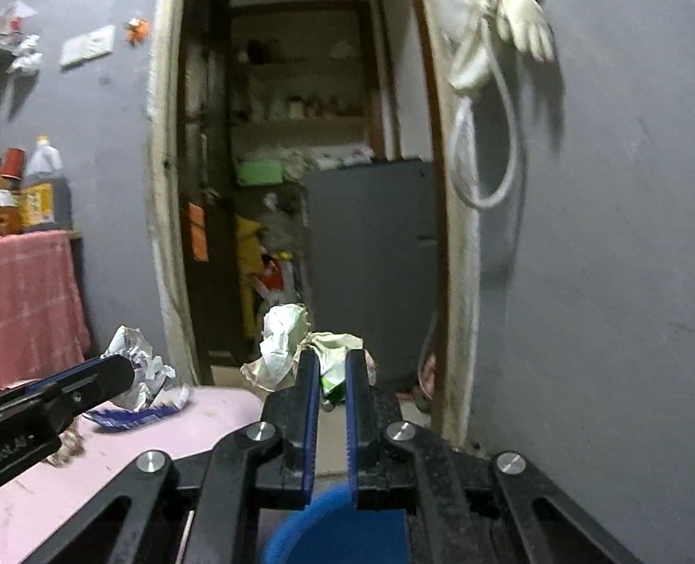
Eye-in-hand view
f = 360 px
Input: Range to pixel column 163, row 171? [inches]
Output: ~27.5 in
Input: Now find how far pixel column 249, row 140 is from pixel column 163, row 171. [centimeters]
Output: ~128.5 cm
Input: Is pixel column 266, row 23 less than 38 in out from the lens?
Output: no
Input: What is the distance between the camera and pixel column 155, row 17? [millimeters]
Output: ~600 mm
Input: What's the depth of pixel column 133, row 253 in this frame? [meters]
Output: ~0.714 m
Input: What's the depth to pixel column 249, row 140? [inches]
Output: ~72.8 in
